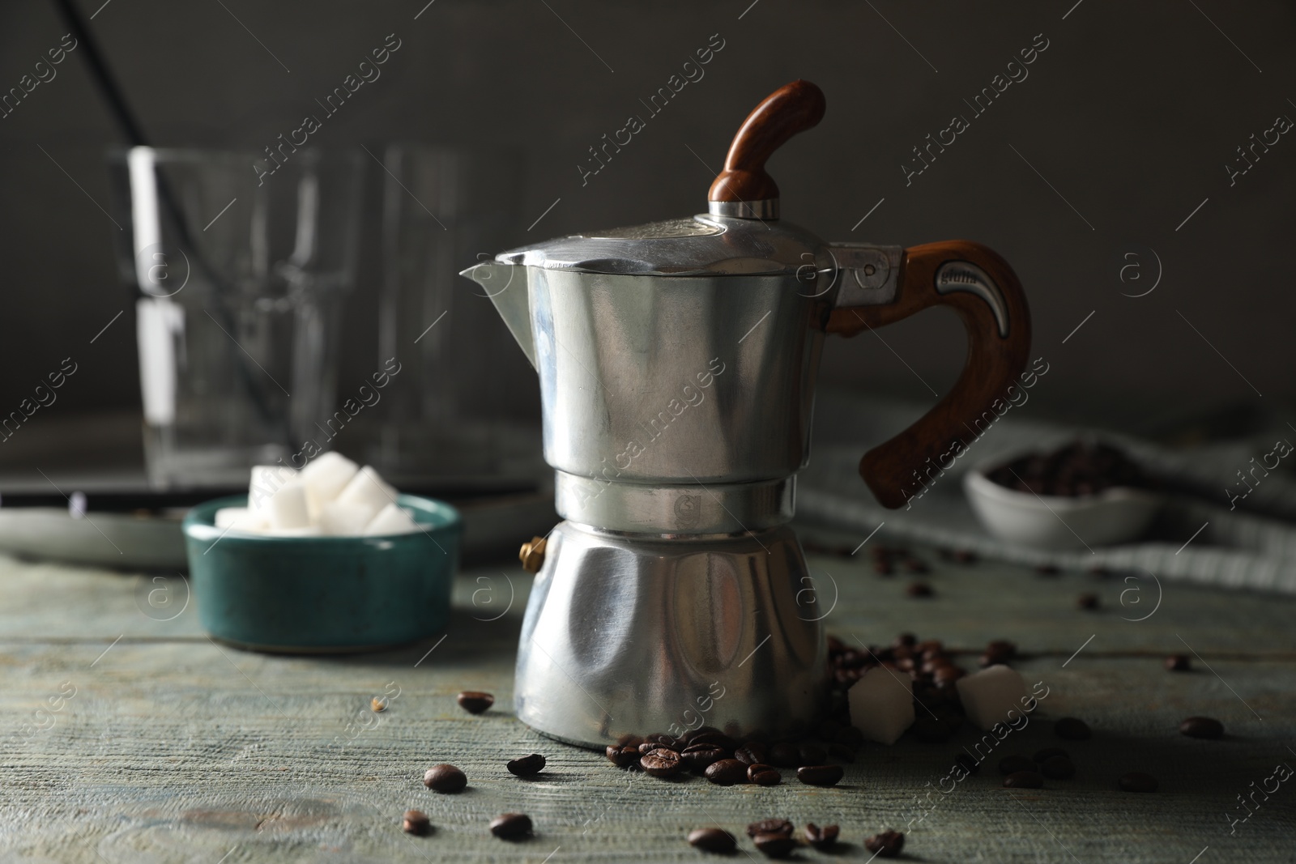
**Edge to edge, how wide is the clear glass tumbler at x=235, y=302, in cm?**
8.0 cm.

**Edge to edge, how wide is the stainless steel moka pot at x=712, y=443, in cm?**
13.3 cm.

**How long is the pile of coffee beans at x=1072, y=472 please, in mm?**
60 mm.

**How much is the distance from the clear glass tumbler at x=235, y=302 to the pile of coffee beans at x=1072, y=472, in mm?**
334 mm.

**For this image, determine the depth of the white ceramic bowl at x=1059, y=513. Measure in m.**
0.715 m.

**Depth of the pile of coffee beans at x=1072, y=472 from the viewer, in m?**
0.738 m.

